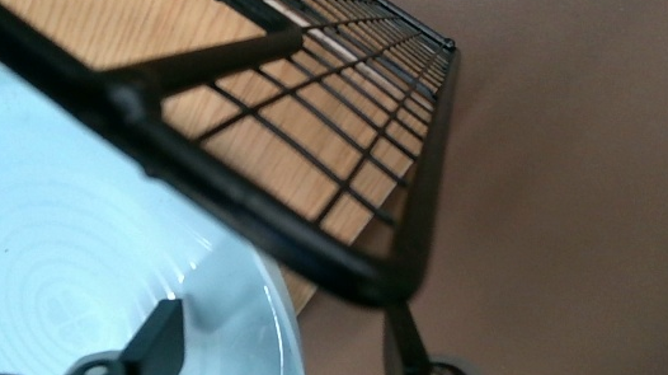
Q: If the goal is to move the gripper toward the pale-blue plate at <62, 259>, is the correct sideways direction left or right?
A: left
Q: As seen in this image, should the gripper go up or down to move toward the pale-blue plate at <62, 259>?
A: up
